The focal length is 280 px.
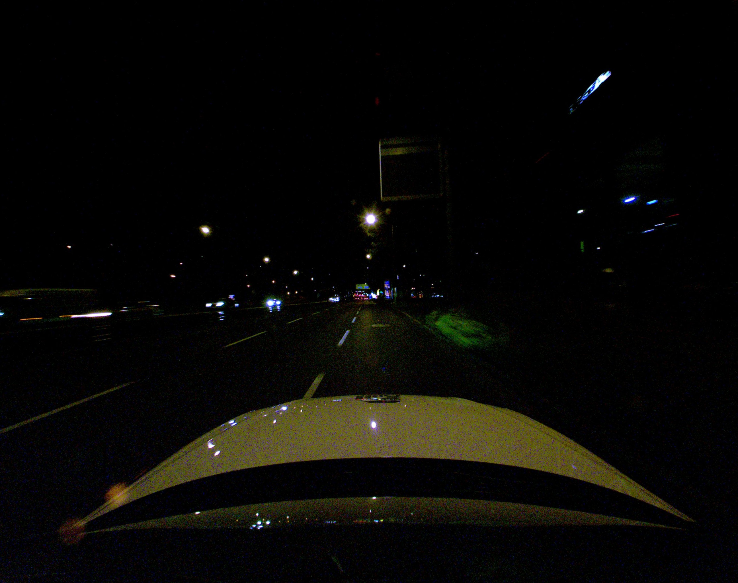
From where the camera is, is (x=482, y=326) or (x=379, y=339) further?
(x=379, y=339)

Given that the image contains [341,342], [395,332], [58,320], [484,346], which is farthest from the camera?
[58,320]

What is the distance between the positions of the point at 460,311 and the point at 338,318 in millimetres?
8063

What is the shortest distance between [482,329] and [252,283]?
263ft

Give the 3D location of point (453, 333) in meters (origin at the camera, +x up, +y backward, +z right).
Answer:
(-1.17, -7.56, 2.17)

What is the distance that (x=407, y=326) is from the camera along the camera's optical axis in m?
11.9

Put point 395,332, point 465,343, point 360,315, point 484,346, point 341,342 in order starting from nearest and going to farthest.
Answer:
point 484,346 < point 465,343 < point 341,342 < point 395,332 < point 360,315

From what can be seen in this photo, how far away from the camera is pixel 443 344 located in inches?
308

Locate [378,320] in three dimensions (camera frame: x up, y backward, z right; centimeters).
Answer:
(-159, -1467, 22)

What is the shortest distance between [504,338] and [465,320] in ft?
8.43

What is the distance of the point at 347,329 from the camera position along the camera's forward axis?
11142mm

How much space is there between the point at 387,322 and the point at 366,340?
4867 mm

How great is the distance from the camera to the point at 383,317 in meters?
16.3

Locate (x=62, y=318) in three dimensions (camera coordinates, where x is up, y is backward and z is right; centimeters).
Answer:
(-200, -1965, -2218)

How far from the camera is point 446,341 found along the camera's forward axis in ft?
26.3

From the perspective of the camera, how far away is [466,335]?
6.76 metres

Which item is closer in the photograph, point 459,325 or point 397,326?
point 459,325

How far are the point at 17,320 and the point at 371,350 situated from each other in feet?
79.8

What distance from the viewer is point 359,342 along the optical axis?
8.33 m

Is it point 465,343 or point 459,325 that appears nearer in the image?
point 465,343

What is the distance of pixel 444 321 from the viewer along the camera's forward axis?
894cm

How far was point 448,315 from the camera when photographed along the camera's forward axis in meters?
8.96

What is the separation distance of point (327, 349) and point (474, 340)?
3.61m
